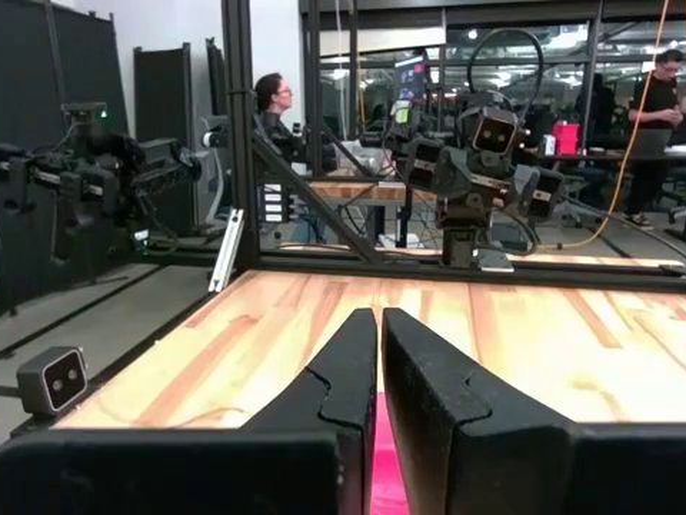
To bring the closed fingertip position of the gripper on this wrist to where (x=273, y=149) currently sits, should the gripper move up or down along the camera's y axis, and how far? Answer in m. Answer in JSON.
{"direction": "up", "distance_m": 0.195}

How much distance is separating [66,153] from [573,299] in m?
0.769

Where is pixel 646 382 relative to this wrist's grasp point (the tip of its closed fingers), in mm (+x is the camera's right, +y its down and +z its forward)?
(292, 107, 353)

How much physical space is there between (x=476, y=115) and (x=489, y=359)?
0.999 feet

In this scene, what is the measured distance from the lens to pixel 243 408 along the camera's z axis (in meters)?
0.428

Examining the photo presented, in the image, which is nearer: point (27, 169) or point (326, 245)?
point (27, 169)

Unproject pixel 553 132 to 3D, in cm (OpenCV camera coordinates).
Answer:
(171.8, -102.0, 378.1)

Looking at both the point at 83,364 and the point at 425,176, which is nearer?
the point at 83,364

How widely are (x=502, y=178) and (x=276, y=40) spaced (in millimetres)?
3419

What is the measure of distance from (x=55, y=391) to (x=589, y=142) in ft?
15.162

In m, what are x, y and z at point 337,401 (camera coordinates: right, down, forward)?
(-0.001, 0.020, 0.065)

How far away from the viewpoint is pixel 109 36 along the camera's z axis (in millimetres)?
3229

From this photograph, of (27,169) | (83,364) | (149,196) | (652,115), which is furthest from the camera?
(652,115)

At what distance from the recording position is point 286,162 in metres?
0.773

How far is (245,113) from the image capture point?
0.744m

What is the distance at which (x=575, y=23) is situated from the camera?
13.489ft

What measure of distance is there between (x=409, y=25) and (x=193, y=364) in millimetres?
4323

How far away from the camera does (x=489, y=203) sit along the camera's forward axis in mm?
584

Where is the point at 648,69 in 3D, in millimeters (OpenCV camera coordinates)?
(2584, -1591, 3899)

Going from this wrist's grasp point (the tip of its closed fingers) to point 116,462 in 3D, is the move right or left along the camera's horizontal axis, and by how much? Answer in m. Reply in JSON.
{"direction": "left", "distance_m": 0.027}

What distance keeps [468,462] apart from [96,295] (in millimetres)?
3261

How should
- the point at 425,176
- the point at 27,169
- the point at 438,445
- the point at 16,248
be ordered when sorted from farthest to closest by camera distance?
the point at 16,248 > the point at 27,169 > the point at 425,176 > the point at 438,445

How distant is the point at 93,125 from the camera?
702 mm

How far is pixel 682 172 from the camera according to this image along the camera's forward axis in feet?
14.205

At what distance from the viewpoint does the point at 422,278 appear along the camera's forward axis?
76.2 centimetres

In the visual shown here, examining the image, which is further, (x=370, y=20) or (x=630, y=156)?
(x=370, y=20)

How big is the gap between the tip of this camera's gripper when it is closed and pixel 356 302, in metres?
0.562
